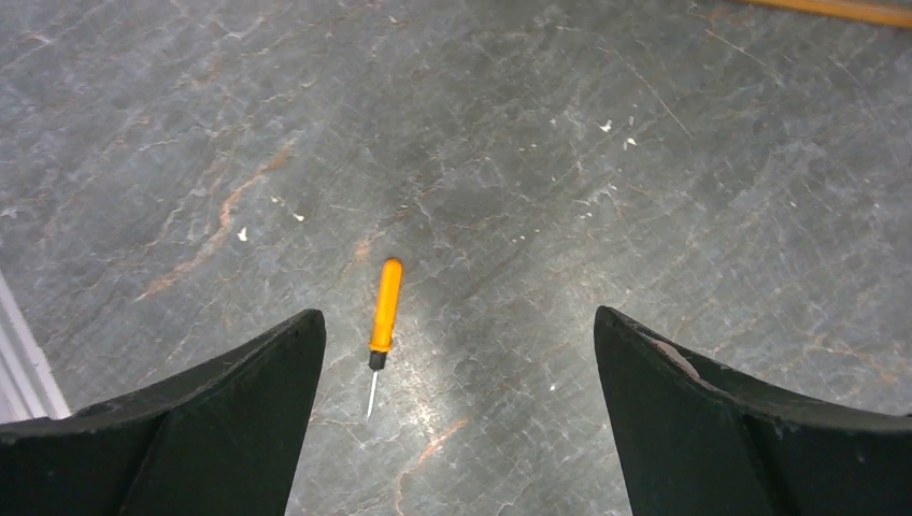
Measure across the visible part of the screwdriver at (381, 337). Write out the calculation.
Physical size ≈ 13.8 cm
Opposite edges: (368, 418), (394, 258)
Size in pixels = √((394 - 368)² + (418 - 258)²) = 162 px
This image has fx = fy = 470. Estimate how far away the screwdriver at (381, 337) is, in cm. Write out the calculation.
Distance = focal length · physical size / size in pixels = 470 · 13.8 / 162 = 40.0 cm
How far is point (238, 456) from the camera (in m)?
0.091
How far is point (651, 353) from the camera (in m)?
0.103
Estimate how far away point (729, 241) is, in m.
0.407
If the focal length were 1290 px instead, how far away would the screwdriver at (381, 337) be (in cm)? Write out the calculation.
Distance = focal length · physical size / size in pixels = 1290 · 13.8 / 162 = 109.9 cm
